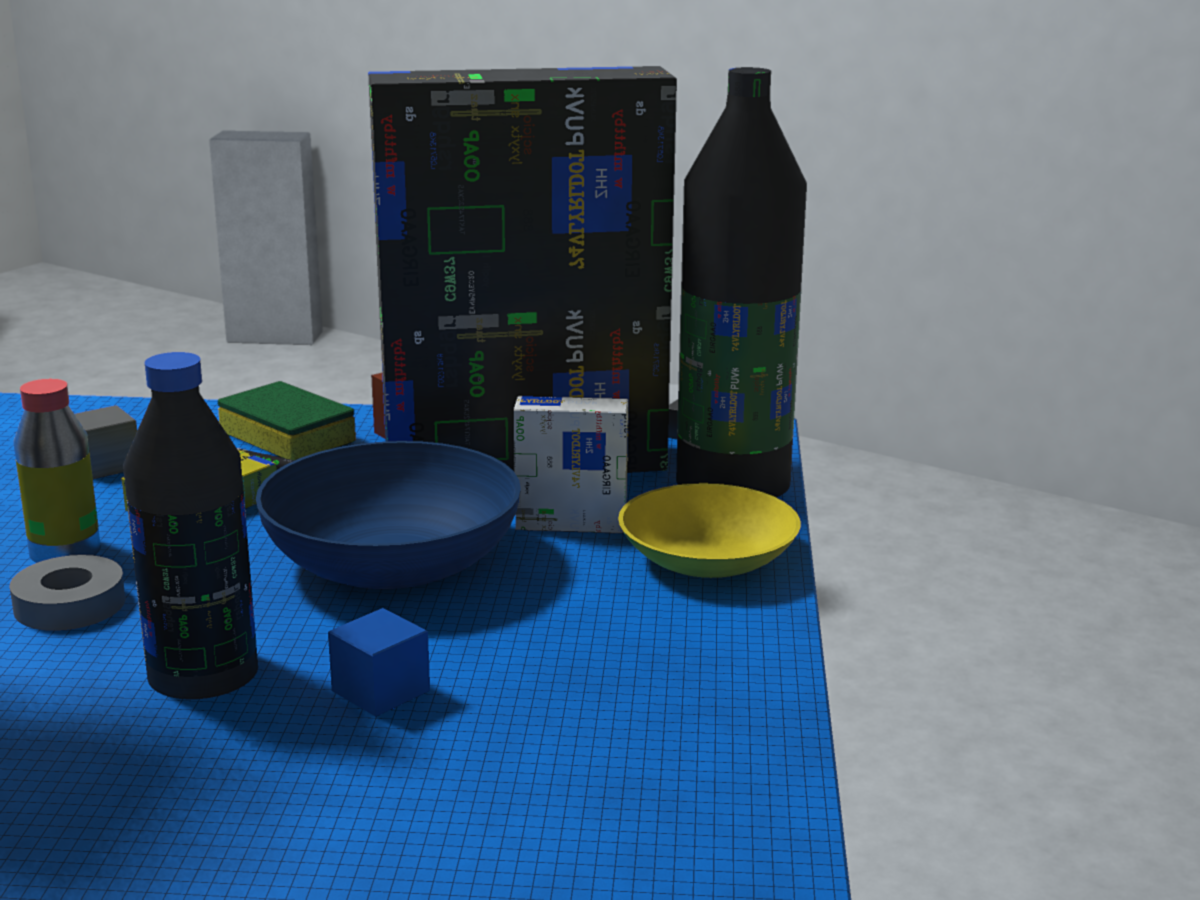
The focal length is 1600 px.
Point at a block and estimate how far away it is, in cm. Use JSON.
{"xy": [108, 438], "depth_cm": 122.2}
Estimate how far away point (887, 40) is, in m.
3.283
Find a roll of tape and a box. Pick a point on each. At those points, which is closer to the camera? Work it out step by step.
Roll of tape: pixel (67, 592), depth: about 100.9 cm
Box: pixel (571, 463), depth: about 112.2 cm
Comparison: 100.9 < 112.2
Closer to the camera: roll of tape
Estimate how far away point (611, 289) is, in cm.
118.5
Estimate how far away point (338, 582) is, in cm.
103.6
